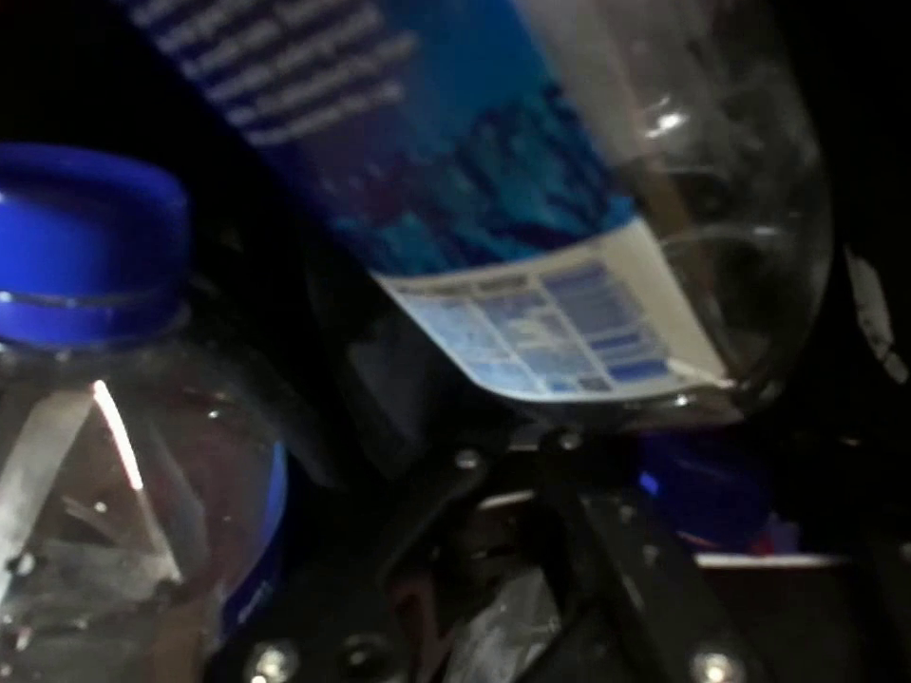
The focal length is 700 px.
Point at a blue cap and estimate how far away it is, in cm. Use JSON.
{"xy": [66, 239], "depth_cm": 9.3}
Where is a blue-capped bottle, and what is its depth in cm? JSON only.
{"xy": [113, 456], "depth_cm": 10.5}
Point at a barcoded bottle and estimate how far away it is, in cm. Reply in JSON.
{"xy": [543, 152], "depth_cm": 7.4}
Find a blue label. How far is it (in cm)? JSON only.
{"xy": [391, 95], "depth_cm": 7.2}
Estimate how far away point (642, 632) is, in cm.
7.6
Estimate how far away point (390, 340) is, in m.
0.137
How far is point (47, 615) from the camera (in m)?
0.098
